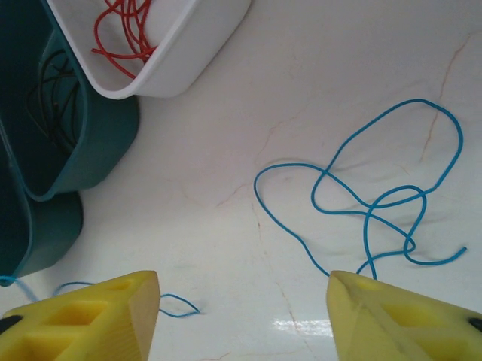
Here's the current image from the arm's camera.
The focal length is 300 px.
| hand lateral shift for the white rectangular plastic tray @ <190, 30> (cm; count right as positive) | -3.6 |
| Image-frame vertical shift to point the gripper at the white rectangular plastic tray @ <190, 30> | up |
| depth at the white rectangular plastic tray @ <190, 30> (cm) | 20.0 |
